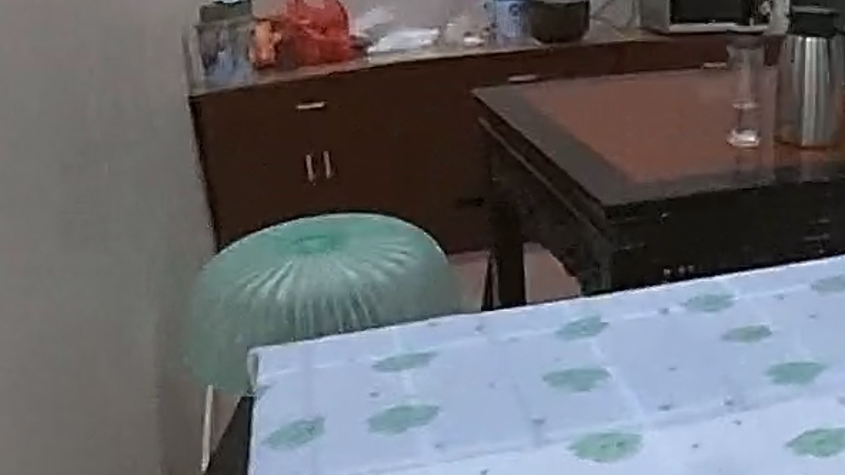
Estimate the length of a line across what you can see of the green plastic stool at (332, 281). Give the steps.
True size ≈ 52.1 cm
Edges: (188, 337), (434, 242)
Apparent size = √((434 - 188)² + (337 - 242)²) = 264 px
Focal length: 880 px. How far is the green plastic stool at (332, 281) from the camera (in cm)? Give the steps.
Depth = focal length · true size / apparent size = 880 · 52.1 / 264 = 173.7 cm
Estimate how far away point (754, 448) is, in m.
0.791
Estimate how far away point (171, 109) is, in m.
2.283
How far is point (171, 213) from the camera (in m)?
2.103
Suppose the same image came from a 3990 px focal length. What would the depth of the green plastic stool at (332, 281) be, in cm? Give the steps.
Depth = focal length · true size / apparent size = 3990 · 52.1 / 264 = 787.4 cm
